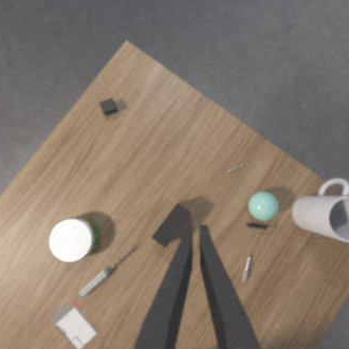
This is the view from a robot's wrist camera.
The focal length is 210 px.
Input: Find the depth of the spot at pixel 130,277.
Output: approximately 43.4 centimeters
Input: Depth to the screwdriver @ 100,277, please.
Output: approximately 42.6 centimeters
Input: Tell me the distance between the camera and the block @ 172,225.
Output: approximately 39.1 centimeters
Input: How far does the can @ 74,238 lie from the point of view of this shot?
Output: approximately 41.6 centimeters
